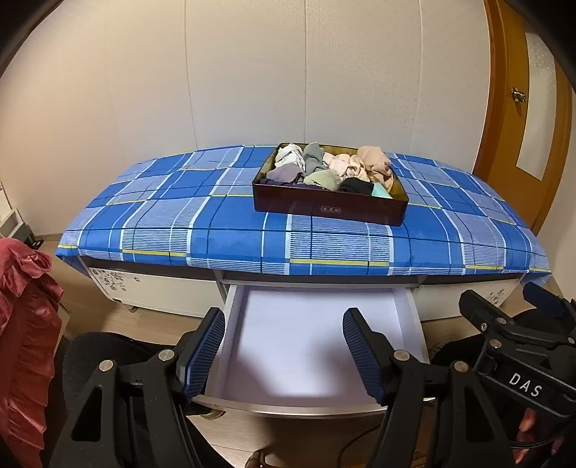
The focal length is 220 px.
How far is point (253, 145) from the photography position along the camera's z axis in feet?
2.221

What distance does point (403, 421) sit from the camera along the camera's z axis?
4.1cm

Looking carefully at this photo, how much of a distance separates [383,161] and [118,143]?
969 mm

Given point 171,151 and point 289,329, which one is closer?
point 289,329

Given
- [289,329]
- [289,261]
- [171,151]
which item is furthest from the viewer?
[171,151]

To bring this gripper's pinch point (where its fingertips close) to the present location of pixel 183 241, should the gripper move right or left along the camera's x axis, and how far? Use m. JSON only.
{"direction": "left", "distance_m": 0.168}

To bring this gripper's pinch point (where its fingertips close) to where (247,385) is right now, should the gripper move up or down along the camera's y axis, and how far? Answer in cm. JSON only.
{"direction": "down", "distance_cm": 24.9}

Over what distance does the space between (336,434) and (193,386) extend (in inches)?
20.92

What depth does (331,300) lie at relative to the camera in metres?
0.545

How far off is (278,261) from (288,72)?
0.580 m

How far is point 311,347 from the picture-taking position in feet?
1.502

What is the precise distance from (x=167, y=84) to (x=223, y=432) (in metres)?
1.050

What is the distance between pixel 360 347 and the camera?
3.35 inches

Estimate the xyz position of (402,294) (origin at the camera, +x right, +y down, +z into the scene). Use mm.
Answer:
(293, 110, 477)

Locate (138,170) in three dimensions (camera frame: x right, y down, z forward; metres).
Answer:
(-0.511, -0.278, 0.623)

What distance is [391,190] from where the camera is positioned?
0.382 metres

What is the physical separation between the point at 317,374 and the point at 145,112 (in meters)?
0.979

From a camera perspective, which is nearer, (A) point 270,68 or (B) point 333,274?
(B) point 333,274

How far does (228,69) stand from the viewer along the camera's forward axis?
0.501m

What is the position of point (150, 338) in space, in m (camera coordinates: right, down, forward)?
(-0.443, 0.298, 0.597)

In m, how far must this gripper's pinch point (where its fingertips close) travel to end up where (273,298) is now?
0.437

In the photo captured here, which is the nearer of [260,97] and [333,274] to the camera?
[333,274]

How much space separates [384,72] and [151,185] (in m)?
0.771

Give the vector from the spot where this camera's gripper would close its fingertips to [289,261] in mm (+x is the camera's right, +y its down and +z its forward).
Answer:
(10, -16, 201)

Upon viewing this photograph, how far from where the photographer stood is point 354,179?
370 millimetres

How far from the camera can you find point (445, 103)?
0.481 metres

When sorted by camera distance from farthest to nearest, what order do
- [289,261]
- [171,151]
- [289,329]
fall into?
[171,151] → [289,329] → [289,261]
